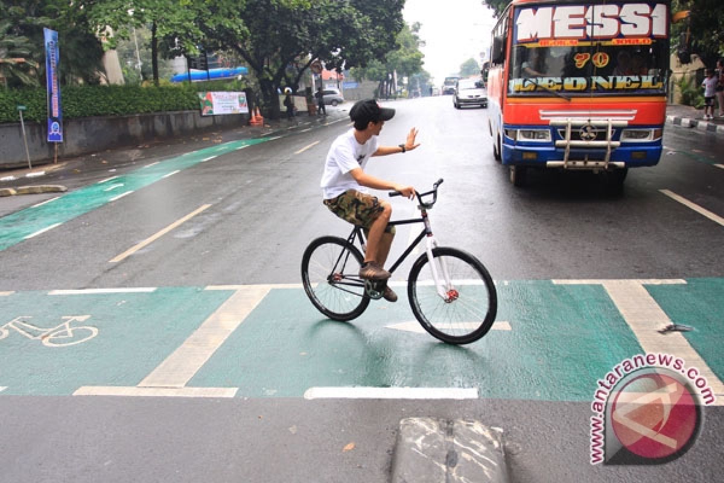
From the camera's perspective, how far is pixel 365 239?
15.9 ft

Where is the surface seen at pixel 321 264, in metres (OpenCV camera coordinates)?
(-0.34, 0.19, 5.26)

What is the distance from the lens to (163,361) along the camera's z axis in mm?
4516

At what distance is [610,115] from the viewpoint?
28.3ft

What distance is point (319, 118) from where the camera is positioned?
114 feet

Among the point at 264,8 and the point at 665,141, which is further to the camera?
the point at 264,8

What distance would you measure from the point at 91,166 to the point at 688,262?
52.1 feet

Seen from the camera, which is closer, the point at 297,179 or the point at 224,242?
the point at 224,242

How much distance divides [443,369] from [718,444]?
5.37 ft

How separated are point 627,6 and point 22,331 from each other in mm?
8455

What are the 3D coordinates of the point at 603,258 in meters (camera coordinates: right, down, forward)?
(2.51, 0.18, 6.37)

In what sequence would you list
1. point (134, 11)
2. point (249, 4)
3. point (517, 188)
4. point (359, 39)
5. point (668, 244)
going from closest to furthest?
point (668, 244)
point (517, 188)
point (134, 11)
point (249, 4)
point (359, 39)

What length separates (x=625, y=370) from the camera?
3996 mm

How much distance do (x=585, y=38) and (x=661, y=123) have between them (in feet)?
5.30

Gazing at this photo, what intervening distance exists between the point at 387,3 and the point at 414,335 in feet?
120

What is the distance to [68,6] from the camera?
62.5 feet

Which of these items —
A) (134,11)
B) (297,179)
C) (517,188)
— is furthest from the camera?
(134,11)

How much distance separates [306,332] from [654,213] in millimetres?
5575

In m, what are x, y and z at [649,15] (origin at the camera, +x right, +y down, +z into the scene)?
(4.03, -3.17, 8.59)

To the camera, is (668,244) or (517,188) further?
(517,188)

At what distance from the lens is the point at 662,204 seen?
8688 millimetres

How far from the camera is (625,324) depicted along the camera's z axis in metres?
4.67

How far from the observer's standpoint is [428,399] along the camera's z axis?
12.3 feet
